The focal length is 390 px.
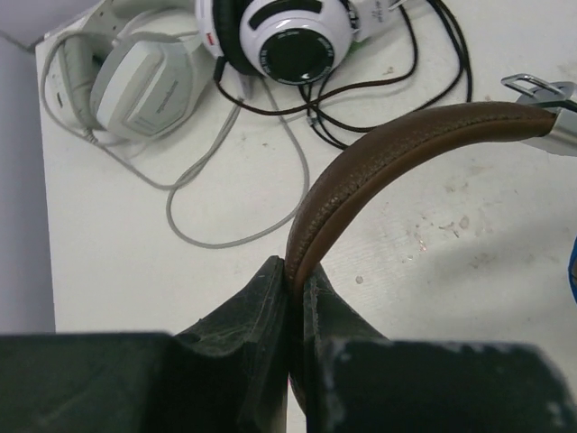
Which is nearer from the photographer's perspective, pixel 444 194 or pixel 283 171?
pixel 444 194

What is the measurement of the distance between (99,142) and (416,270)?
0.362m

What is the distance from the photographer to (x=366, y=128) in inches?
13.78

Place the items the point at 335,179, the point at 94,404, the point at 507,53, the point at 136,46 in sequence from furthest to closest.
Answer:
the point at 136,46 → the point at 507,53 → the point at 335,179 → the point at 94,404

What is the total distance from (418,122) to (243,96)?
12.98 inches

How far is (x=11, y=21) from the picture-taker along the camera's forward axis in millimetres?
569

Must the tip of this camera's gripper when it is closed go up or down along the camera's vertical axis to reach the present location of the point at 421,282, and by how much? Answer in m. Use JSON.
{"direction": "down", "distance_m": 0.036}

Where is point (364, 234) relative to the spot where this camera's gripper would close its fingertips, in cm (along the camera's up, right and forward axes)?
(0.2, 6.5, 19.7)

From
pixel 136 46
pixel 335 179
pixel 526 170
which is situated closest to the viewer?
pixel 335 179

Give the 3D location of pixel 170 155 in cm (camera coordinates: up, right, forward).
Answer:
(6.9, -13.3, 45.2)

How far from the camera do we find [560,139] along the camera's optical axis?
117 mm

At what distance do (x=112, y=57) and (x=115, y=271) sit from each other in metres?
0.226

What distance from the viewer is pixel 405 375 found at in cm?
3.1

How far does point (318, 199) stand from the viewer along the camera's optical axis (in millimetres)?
118

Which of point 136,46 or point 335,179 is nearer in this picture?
point 335,179

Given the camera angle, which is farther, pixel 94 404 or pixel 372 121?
pixel 372 121

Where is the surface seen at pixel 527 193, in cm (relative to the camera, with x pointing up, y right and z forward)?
(1.8, 19.1, 29.9)

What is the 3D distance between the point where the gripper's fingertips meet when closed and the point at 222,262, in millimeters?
260

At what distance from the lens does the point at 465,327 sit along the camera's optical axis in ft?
0.980

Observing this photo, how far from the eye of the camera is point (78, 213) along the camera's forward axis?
1.613ft

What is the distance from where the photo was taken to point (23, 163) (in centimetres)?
54.6

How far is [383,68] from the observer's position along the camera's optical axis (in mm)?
370

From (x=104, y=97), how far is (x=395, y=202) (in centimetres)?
29.4

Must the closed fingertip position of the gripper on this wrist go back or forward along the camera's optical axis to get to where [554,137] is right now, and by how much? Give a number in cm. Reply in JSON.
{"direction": "back", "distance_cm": 3.2}

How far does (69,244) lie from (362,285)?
0.364 meters

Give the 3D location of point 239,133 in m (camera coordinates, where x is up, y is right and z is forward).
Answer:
(0.089, -0.052, 0.421)

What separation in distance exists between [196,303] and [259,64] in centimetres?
23.9
